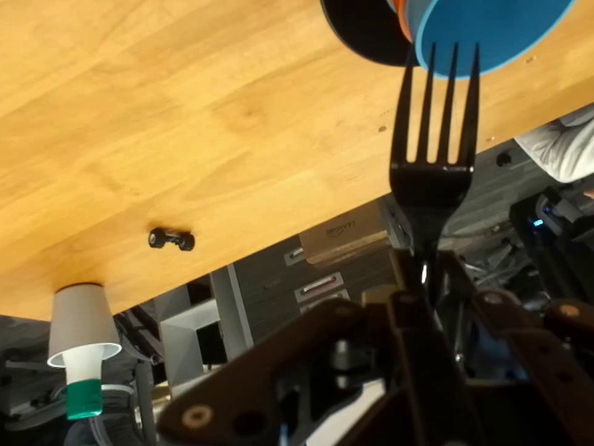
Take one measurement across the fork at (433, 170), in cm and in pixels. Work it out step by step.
Real size ≈ 2.9 cm
Edge pixels: (390, 167), (472, 174)
Size in pixels = sqrt((472 - 390)^2 + (174 - 167)^2) = 82 px
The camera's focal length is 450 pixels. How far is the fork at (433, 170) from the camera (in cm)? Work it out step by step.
Distance from the camera = focal length * real size / size in pixels = 450 * 2.9 / 82 = 15.9 cm
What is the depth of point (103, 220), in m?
0.456
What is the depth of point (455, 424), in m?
0.072
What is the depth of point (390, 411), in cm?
8.6
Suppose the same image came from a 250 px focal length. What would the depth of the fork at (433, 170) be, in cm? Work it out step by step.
Distance from the camera = focal length * real size / size in pixels = 250 * 2.9 / 82 = 8.8 cm
